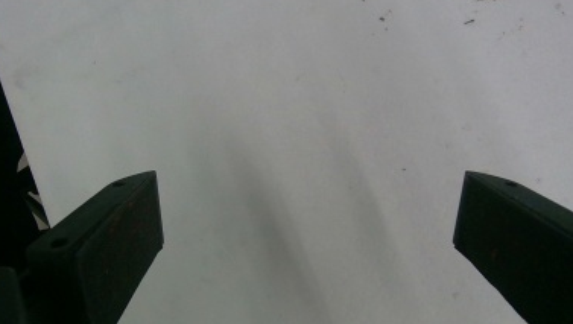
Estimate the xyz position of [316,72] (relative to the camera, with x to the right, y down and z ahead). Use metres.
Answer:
(0.015, -0.043, 0.161)

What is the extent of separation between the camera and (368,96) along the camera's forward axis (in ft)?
0.523

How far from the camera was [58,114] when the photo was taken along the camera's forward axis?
0.162 metres

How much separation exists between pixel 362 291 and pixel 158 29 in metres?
0.161

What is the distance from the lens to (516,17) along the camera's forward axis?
16.1cm

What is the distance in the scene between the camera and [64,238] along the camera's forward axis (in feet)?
0.199

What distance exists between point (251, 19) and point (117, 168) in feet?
0.325

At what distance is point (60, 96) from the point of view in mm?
162

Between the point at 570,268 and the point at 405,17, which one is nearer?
the point at 570,268

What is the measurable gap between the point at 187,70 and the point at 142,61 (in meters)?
0.024

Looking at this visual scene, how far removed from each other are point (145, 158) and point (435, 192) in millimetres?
140

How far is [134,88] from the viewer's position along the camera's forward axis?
16.2 centimetres

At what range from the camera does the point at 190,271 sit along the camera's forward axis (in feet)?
0.510

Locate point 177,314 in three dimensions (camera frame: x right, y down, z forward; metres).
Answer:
(-0.052, 0.072, 0.154)

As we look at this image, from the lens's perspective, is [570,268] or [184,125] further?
[184,125]

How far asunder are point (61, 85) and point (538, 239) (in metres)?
0.199

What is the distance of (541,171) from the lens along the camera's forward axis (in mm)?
155

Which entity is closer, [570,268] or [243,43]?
[570,268]

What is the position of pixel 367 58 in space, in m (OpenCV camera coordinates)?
(0.039, -0.050, 0.160)

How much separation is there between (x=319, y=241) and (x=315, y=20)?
0.350 ft

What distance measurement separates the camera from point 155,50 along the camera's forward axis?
16.3 centimetres
